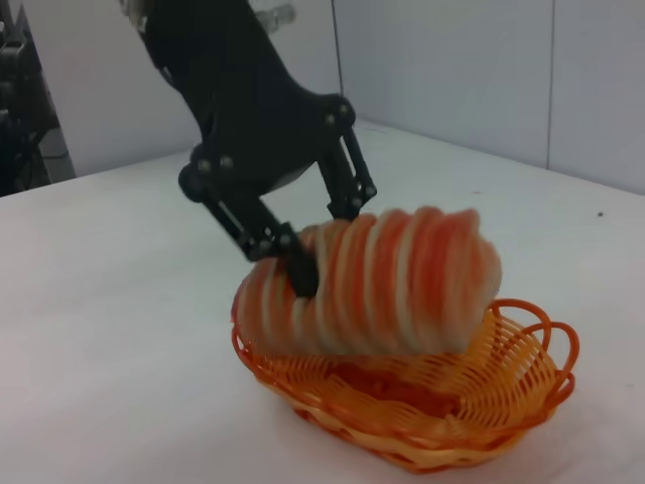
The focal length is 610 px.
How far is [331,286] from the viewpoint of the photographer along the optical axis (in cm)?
25.4

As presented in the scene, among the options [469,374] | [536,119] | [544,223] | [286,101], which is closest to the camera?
[286,101]

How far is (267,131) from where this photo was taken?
23.7cm

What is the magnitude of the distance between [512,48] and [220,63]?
1.515 feet

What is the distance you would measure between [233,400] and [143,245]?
270 millimetres

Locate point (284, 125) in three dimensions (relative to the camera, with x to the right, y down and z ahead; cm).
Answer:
(-1.7, -4.6, 23.8)

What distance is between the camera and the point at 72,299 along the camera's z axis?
0.478 metres

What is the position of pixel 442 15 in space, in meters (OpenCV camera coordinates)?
(0.128, -0.256, 0.692)

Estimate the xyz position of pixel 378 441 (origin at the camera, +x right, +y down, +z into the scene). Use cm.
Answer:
(2.1, 8.5, 26.3)

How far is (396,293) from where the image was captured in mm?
241

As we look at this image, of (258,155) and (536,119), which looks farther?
(536,119)

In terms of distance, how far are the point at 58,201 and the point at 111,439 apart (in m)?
0.480

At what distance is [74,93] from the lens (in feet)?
2.569

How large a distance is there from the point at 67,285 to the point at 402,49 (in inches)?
19.65

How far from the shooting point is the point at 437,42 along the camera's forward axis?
714 mm

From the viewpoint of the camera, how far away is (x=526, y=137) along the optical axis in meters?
0.632

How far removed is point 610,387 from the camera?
0.310 meters

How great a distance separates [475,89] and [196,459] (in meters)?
0.522

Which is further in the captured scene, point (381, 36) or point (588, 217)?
point (381, 36)

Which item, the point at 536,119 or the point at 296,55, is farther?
the point at 296,55

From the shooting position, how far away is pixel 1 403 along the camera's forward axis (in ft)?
1.192

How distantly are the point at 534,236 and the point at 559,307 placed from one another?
0.107 metres

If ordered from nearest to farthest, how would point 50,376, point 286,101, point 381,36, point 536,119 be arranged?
point 286,101 → point 50,376 → point 536,119 → point 381,36
